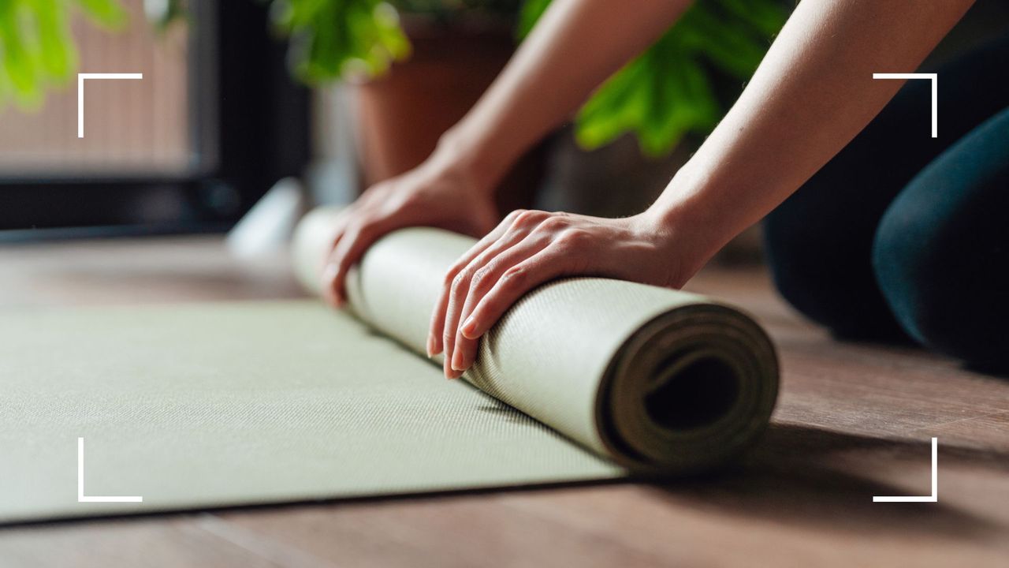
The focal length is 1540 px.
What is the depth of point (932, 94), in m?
1.262
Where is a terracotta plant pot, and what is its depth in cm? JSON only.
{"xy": [436, 102], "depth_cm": 203.8}
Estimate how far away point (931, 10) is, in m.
0.879
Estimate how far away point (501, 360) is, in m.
0.902
